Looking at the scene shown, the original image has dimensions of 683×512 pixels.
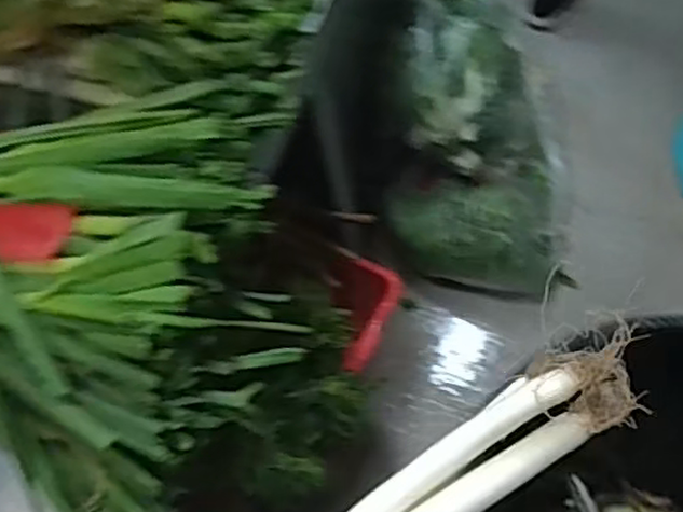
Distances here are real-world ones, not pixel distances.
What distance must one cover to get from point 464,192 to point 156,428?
1096 millimetres

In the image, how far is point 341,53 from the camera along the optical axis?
159.8cm

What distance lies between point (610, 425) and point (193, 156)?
41.8 centimetres

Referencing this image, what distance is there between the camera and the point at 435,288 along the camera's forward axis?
6.001ft

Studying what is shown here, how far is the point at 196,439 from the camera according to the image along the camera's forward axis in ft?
2.13

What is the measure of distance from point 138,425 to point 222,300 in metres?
0.13

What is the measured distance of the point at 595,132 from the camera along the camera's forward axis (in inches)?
82.99

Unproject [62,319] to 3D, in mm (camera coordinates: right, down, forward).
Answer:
(-211, 53, 626)

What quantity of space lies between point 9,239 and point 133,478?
0.21 meters

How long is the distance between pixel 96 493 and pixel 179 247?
0.746ft

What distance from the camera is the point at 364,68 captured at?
163.2 centimetres

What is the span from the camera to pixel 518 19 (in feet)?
6.97

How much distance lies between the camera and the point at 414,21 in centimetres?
159.6

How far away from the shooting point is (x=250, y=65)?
0.83 m

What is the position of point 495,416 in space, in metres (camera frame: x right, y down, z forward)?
(0.080, 0.083, 0.379)

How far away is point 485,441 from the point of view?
1.253 ft

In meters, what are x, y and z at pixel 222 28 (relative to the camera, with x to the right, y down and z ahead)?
(-0.106, -0.211, 0.799)
